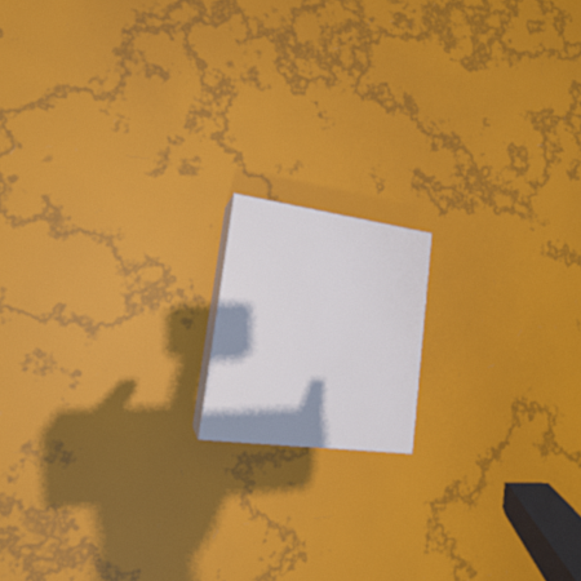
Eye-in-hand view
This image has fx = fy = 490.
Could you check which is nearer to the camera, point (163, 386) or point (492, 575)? Point (163, 386)
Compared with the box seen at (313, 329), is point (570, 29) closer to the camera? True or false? False
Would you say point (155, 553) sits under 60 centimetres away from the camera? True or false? True
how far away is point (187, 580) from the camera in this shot About 31.1 centimetres
